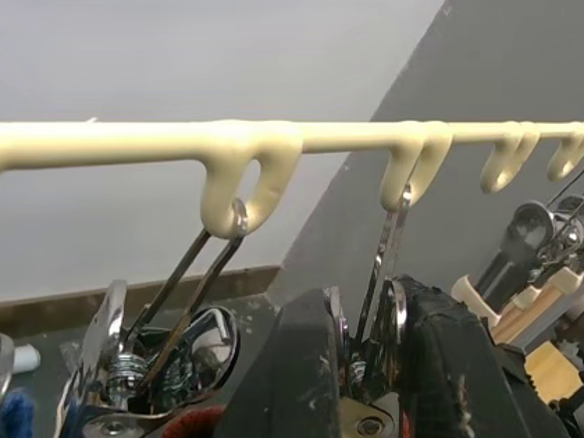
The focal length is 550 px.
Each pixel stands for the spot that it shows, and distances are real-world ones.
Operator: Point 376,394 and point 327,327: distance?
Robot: 34 mm.
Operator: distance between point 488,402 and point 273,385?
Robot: 27 mm.
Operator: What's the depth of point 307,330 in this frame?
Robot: 80 mm.
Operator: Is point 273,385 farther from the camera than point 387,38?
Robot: Nope.
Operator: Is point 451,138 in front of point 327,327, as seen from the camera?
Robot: Nope.
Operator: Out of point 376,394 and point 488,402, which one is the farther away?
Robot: Point 376,394.
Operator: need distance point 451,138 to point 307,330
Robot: 47 mm.
